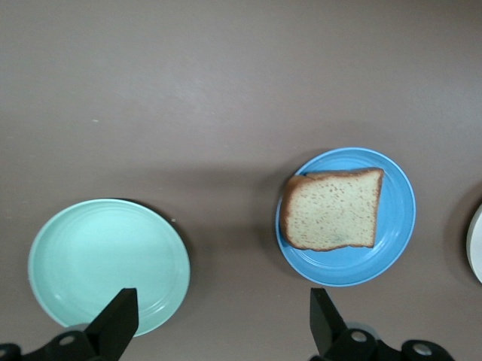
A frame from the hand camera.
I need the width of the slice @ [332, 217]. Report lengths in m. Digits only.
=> 0.134
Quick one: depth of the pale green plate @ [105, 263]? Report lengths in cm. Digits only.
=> 39.6
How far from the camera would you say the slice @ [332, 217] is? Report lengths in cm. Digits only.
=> 37.7
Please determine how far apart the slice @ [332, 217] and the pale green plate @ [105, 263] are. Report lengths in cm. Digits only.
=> 31.1
